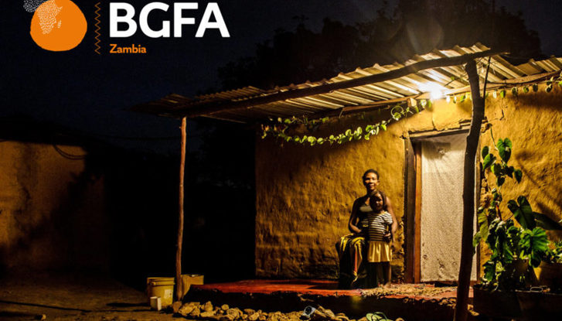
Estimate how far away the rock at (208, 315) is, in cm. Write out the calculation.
Edge pixels: (200, 315), (215, 315)
True size ≈ 20.5 cm
Size in the image = 215 - 200 = 15 px
Focal length ≈ 490 px
Depth = focal length · true size / size in the image = 490 · 20.5 / 15 = 669.7 cm
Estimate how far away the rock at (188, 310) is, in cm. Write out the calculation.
Edge pixels: (178, 313), (196, 305)
True size ≈ 27.5 cm
Size in the image = √((196 - 178)² + (313 - 305)²) = 20 px
Depth = focal length · true size / size in the image = 490 · 27.5 / 20 = 673.8 cm
